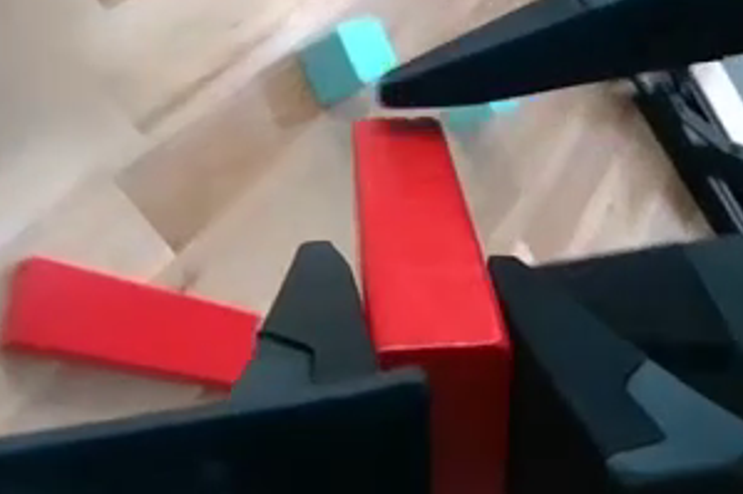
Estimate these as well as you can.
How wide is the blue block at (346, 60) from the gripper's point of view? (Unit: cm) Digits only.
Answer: 4.2
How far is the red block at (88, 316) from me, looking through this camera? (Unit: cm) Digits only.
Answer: 26.4
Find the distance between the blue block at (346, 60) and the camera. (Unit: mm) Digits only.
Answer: 365
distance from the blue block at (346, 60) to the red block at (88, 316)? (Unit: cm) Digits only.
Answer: 15.9
